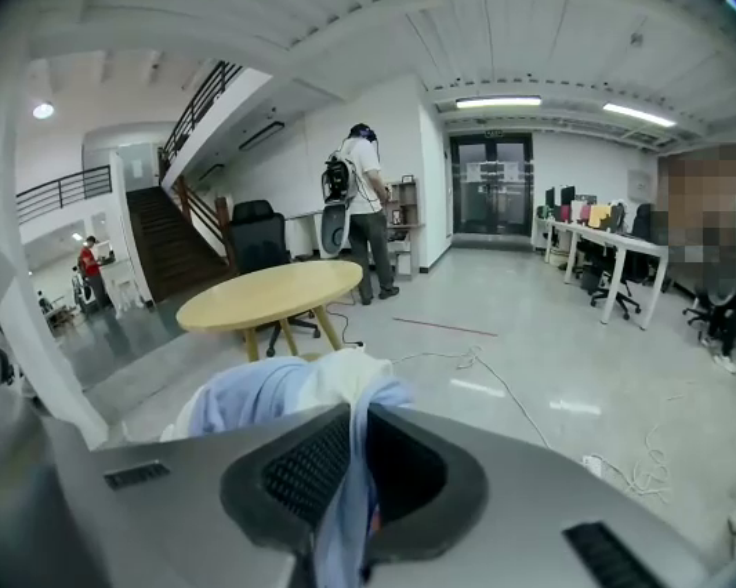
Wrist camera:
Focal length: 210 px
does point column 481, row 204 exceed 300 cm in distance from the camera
yep

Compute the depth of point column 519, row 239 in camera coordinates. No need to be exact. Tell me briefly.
413 cm or so.

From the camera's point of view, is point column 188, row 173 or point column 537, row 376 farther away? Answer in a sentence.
The more distant is point column 188, row 173.

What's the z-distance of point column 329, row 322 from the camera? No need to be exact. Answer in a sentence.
I'd say 70 cm.

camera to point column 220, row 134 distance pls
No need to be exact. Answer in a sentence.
Its depth is about 252 cm.

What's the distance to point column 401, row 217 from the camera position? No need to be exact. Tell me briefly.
Approximately 275 cm.

